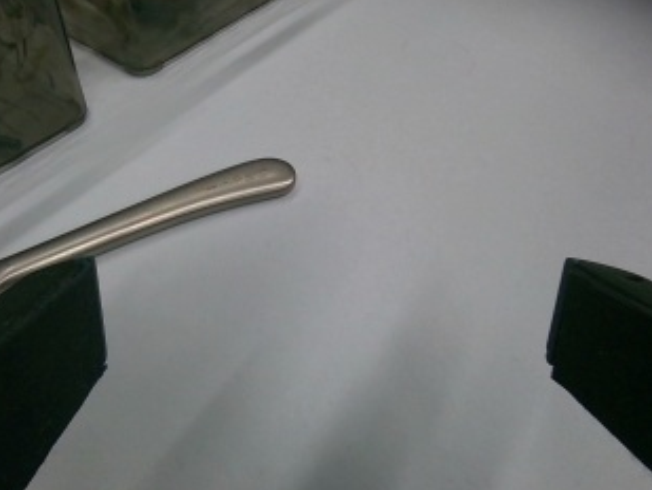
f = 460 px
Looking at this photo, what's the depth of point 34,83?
154 mm

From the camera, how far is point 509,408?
143 mm

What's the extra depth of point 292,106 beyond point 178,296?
67 mm

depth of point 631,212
204 mm

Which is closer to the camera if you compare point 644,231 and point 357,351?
point 357,351

